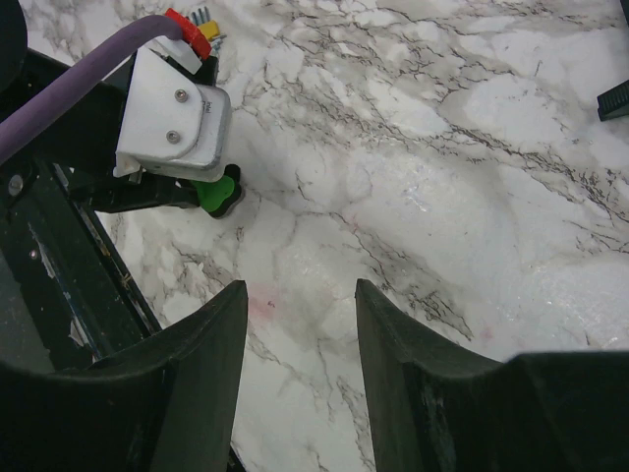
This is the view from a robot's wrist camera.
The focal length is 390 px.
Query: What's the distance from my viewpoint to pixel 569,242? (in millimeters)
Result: The camera is 236 millimeters from pixel 569,242.
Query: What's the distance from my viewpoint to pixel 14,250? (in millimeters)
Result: The camera is 482 millimeters from pixel 14,250.
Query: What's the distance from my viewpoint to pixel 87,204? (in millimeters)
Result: The camera is 268 millimeters from pixel 87,204.
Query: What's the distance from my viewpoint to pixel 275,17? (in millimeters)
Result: The camera is 354 millimeters from pixel 275,17.
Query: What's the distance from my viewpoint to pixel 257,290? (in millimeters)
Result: The camera is 327 millimeters from pixel 257,290.
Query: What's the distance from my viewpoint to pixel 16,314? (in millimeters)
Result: The camera is 464 millimeters from pixel 16,314.
